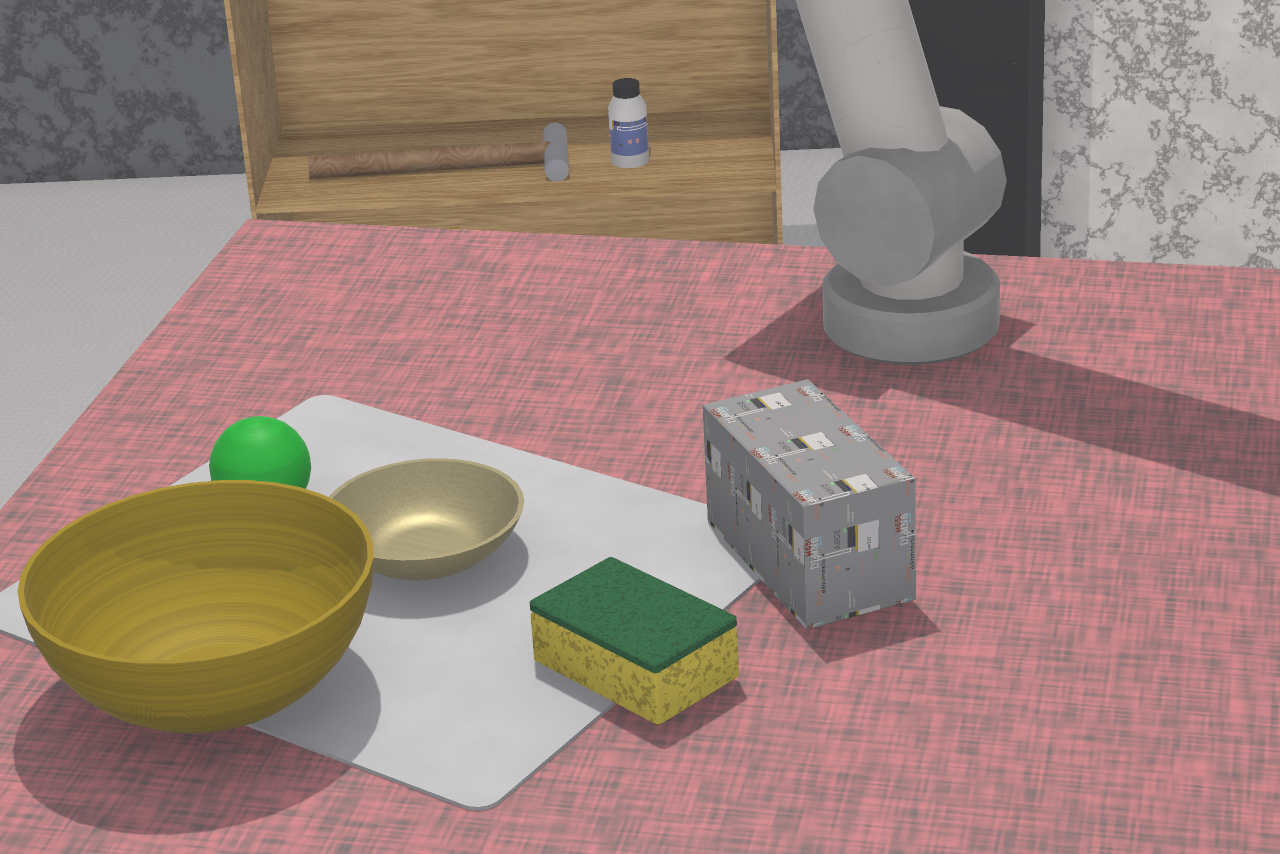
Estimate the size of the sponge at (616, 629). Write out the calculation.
Real span ~ 10.4 cm
Endpoints: (543, 593), (725, 684)
Span in the image = sqrt((725 - 543)**2 + (684 - 593)**2) = 203 px
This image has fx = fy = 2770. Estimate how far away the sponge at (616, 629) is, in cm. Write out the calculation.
Distance = focal length * real span / span in the image = 2770 * 10.4 / 203 = 141.9 cm
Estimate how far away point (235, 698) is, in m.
1.320
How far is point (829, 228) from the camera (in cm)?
168.3
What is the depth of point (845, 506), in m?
1.405
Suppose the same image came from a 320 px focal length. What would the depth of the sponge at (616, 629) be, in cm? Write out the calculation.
Distance = focal length * real span / span in the image = 320 * 10.4 / 203 = 16.4 cm
